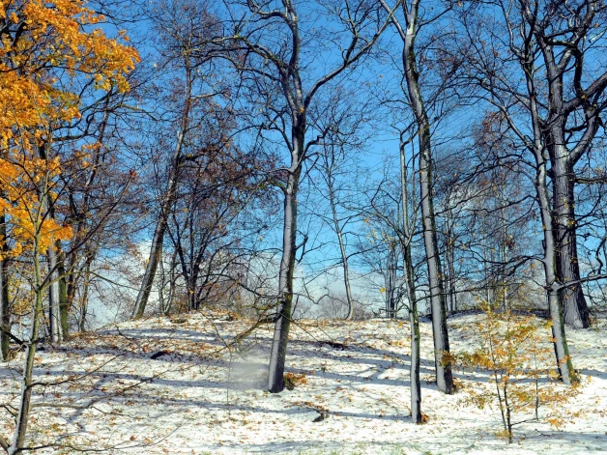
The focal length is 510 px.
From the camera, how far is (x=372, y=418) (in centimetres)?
958

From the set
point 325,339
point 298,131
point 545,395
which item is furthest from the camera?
point 325,339

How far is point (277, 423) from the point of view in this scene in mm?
9344

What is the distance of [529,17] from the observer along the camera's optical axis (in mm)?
11906

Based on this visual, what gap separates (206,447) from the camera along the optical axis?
26.4 ft

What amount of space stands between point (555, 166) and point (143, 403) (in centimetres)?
1239

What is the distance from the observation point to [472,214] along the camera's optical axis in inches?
510

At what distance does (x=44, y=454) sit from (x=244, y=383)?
14.9ft

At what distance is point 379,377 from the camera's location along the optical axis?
1170 cm

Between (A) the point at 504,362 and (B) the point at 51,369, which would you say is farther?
(B) the point at 51,369

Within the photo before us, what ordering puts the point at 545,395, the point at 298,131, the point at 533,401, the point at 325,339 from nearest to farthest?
the point at 545,395 → the point at 533,401 → the point at 298,131 → the point at 325,339

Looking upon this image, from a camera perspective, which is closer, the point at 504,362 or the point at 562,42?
the point at 504,362

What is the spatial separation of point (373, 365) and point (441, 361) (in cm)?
220

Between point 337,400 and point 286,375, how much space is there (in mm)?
1508

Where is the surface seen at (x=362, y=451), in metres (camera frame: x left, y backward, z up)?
(-0.88, -7.61, -3.33)

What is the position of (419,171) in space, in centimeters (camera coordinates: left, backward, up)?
(-247, -1088, 119)

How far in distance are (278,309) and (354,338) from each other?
4317 mm

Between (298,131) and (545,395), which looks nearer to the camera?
(545,395)

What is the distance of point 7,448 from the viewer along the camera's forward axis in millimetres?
4402

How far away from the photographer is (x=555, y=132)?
14.6m

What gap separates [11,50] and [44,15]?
1.70m

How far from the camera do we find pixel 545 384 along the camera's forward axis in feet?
36.3

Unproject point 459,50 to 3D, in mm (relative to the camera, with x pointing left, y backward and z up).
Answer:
(-3725, -12234, 4221)
